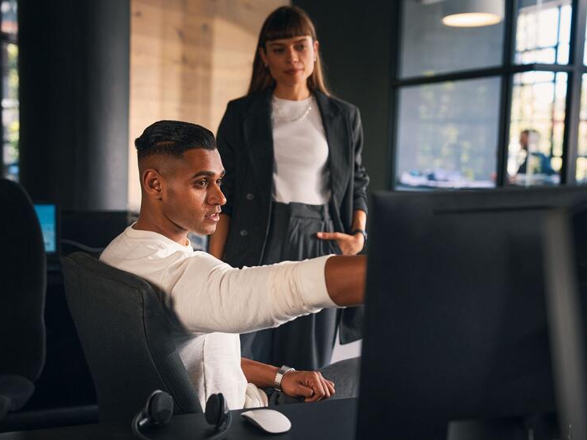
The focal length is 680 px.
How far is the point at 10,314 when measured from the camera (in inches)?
72.2

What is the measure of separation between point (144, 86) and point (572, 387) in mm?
5038

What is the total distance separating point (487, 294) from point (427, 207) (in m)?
0.11

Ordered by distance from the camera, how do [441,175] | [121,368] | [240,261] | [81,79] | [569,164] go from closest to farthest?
[121,368], [240,261], [81,79], [569,164], [441,175]

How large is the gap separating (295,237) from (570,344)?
58.8 inches

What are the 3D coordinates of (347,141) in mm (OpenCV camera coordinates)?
(172, -249, 2185)

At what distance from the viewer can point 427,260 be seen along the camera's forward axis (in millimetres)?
658

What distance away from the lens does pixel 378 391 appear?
2.19 ft

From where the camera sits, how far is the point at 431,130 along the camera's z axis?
572cm

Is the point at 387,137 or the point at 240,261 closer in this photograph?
the point at 240,261

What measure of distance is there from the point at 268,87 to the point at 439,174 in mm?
3691

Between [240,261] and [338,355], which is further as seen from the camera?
[338,355]

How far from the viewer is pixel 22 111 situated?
162 inches

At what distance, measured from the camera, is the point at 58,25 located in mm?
3967

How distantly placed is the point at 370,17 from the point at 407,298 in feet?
18.6

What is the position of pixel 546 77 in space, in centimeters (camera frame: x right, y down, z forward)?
(177, -100, 480)

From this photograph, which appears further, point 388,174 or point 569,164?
point 388,174

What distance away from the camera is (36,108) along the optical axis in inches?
159

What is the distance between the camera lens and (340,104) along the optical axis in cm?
219

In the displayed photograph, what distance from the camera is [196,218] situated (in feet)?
3.82

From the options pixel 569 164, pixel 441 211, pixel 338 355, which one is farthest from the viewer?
pixel 569 164

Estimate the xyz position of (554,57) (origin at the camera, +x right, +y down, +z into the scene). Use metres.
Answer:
(1.82, -1.13, 4.79)

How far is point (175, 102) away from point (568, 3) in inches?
117
